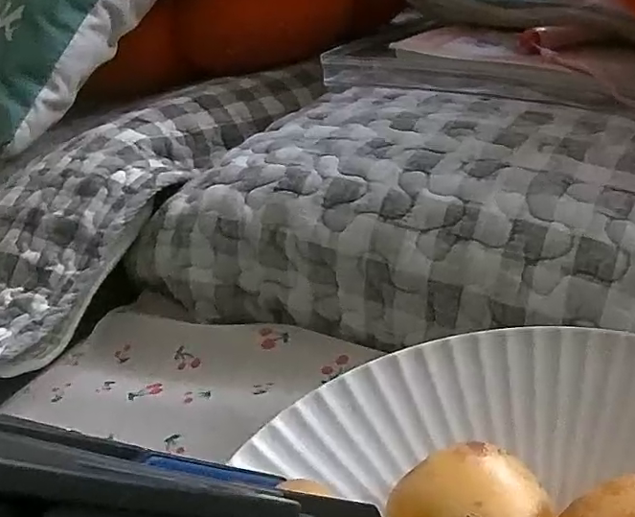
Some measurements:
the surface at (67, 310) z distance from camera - 14 in
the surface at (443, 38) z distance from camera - 18 in
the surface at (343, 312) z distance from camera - 13 in
